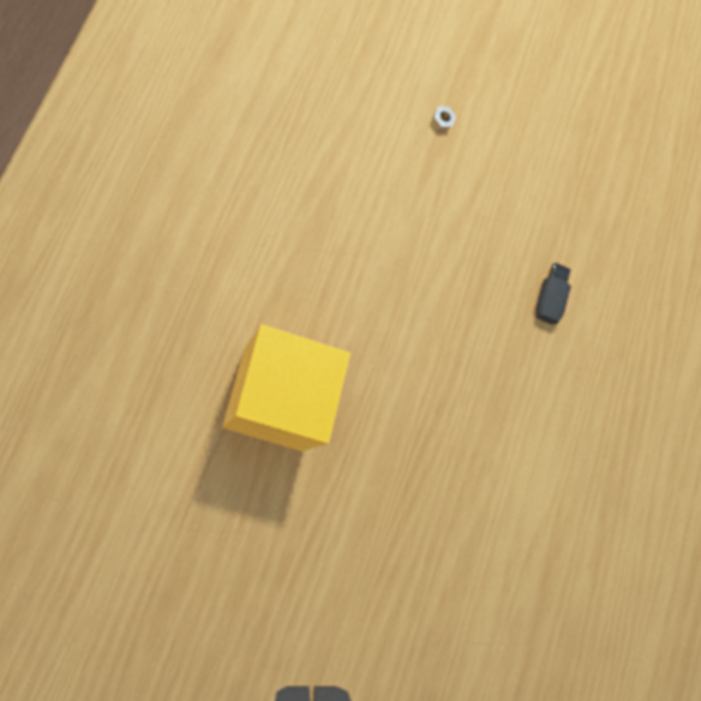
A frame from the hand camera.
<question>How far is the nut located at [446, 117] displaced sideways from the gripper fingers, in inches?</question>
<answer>4.5 to the right</answer>
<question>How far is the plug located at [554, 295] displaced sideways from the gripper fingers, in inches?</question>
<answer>7.0 to the right</answer>
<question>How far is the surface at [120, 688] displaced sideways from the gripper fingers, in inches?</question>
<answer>3.1 to the left</answer>
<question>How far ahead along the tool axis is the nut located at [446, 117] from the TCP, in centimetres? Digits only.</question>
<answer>38.0</answer>
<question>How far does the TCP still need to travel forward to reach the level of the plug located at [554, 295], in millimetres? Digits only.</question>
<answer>311</answer>
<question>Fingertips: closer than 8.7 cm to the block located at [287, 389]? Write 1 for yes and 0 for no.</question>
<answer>0</answer>
